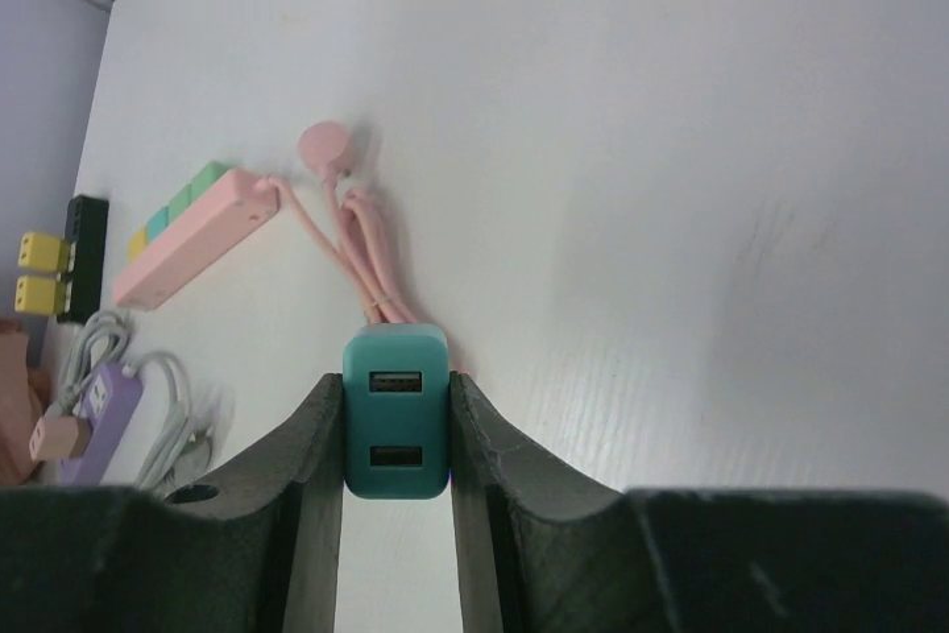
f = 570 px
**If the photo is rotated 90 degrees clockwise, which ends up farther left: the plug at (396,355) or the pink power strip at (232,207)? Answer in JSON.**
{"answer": "the plug"}

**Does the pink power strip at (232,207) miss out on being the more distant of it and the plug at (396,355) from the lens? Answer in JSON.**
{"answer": "no"}

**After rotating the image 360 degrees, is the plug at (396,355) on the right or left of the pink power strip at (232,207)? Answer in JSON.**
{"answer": "right"}

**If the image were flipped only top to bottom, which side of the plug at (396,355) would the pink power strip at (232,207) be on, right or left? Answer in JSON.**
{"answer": "left"}

